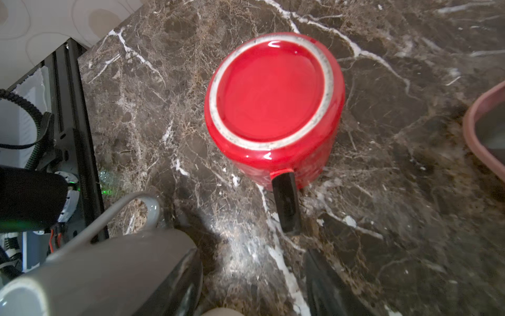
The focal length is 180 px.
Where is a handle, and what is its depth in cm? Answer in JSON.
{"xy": [283, 181], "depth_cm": 9.5}
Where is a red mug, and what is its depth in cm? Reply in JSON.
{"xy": [276, 95], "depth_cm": 9.7}
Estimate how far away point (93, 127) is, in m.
0.260
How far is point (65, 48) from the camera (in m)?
0.342
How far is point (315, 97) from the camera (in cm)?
8.9
